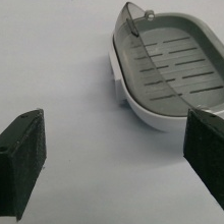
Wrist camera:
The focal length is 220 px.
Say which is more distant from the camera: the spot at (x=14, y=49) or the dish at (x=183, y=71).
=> the spot at (x=14, y=49)
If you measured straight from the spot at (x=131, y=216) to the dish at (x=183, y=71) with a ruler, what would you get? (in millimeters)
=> ~120 mm
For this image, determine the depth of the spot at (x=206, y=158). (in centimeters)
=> ~8.9 cm
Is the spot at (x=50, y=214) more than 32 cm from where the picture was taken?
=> no
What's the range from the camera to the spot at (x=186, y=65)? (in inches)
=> ~7.6 in
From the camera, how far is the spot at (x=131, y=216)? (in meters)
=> ~0.141 m
